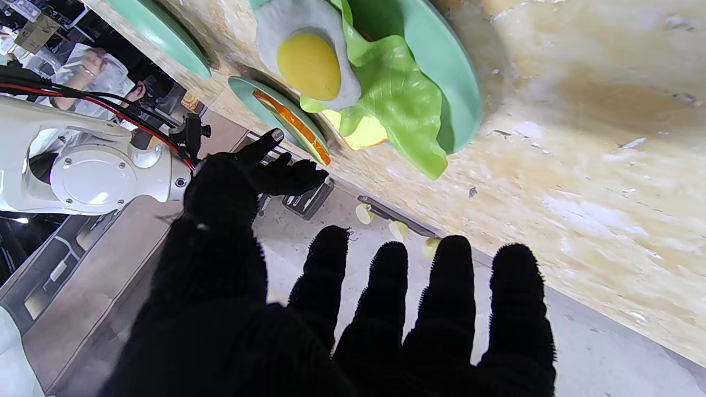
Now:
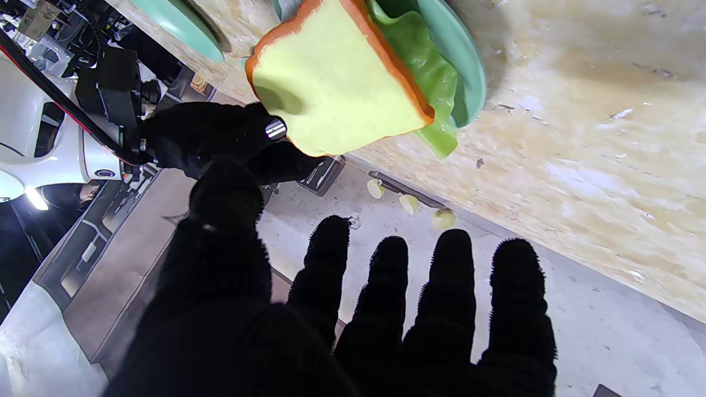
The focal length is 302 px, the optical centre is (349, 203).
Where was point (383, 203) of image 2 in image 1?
[371, 230]
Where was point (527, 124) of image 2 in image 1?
[525, 153]
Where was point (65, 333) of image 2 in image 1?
[22, 360]
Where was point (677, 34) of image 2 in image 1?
[705, 52]
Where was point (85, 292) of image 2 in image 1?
[49, 315]
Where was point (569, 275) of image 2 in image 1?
[566, 313]
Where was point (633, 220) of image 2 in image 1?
[638, 260]
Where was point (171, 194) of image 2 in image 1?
[151, 212]
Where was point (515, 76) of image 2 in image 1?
[513, 99]
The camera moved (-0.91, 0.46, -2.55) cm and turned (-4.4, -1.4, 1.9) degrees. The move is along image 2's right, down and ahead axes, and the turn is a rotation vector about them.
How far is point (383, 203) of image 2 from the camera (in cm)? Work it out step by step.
In image 1: (371, 230)
Lens distortion: small
Without the rotation = (371, 230) rotated by (4.4, 1.4, -1.9) degrees = (379, 206)
Disparity in x = 379 - 383 = -4 px, too small to triangulate
Depth by eye ~ 66.4 cm
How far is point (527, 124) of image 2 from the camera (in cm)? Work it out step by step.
In image 1: (525, 153)
Lens distortion: small
Without the rotation = (525, 153) rotated by (4.4, 1.4, -1.9) degrees = (536, 122)
Disparity in x = 536 - 527 = 9 px, too small to triangulate
Depth by eye ~ 22.8 cm
